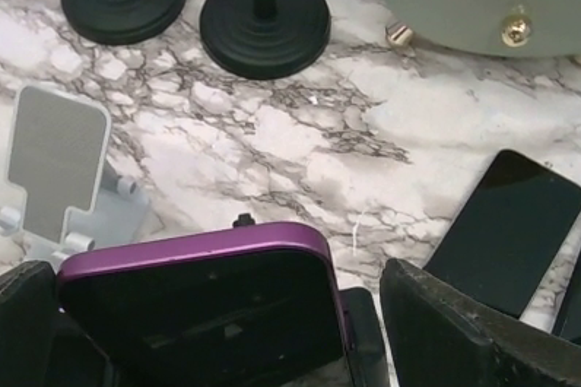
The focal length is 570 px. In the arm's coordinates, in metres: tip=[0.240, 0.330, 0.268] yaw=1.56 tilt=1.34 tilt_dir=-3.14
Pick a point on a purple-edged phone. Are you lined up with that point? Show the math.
Purple-edged phone: pixel (222, 317)
Spot straight below the gripper: (215, 276)
Offset right in the image ≈ 0.001 m
Offset up in the image ≈ -0.008 m
Image right, in the arm's axes = (cos(yaw), sin(yaw)) = (cos(1.56), sin(1.56)) = (0.011, 1.000)
Image up, in the arm's axes = (-sin(yaw), cos(yaw)) = (-1.000, 0.011)
Move = offset right * image right + offset up * image up = 0.001 * (0.011, 1.000) + (-0.008) * (-1.000, 0.011) = (0.008, 0.001) m
Target = tip + move = (0.240, 0.330) + (0.008, 0.001) = (0.248, 0.331) m
Distance to move = sqrt(0.008^2 + 0.001^2) = 0.008 m
Lined up (within 0.02 m)? 0.008 < 0.02, so yes
